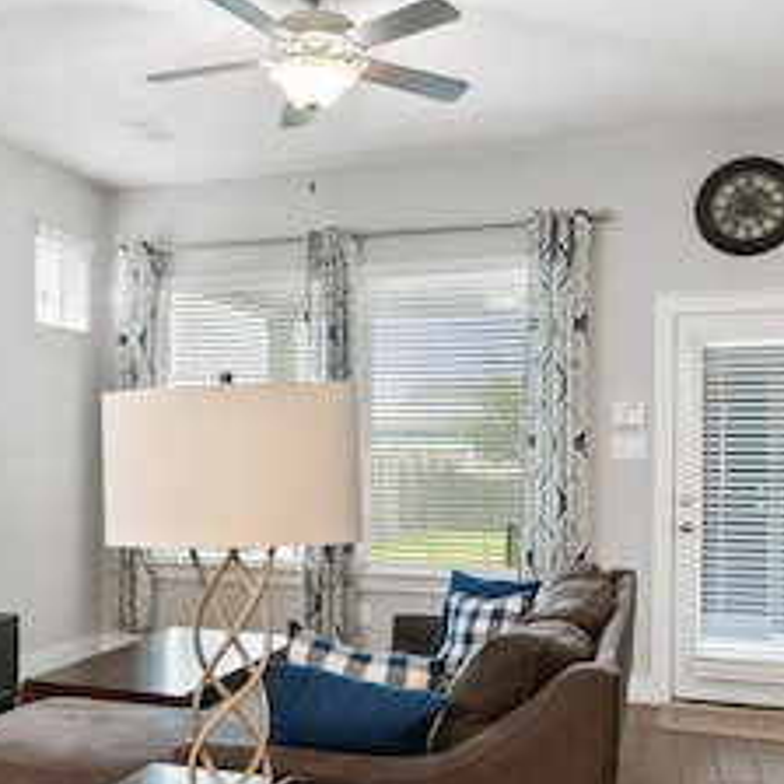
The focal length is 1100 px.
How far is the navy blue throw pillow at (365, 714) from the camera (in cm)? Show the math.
Endpoints: (264, 682), (438, 718)
Physical size: about 37.9 cm
Apparent size = sqrt((438 - 264)^2 + (718 - 682)^2) = 178 px
Distance = focal length * physical size / apparent size = 1100 * 37.9 / 178 = 234.2 cm
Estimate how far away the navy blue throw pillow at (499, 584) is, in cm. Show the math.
Endpoints: (447, 580), (537, 591)
Physical size: about 34.3 cm
Apparent size = sqrt((537 - 447)^2 + (591 - 580)^2) = 91 px
Distance = focal length * physical size / apparent size = 1100 * 34.3 / 91 = 414.6 cm
